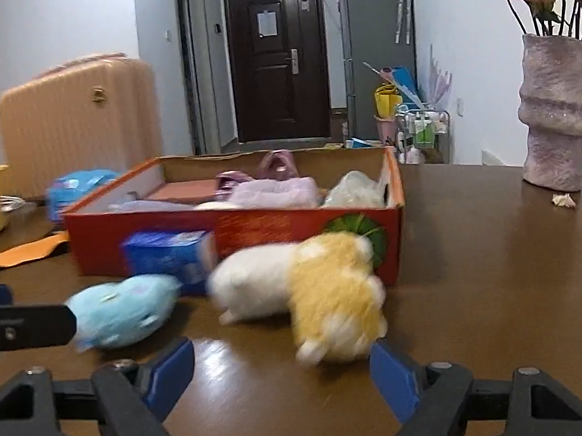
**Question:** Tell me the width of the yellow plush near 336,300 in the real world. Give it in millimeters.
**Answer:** 60 millimetres.

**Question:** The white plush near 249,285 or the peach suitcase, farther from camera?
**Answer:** The peach suitcase.

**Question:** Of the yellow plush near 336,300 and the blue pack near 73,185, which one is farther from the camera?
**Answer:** The blue pack.

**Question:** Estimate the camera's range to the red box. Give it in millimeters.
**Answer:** 351 millimetres.

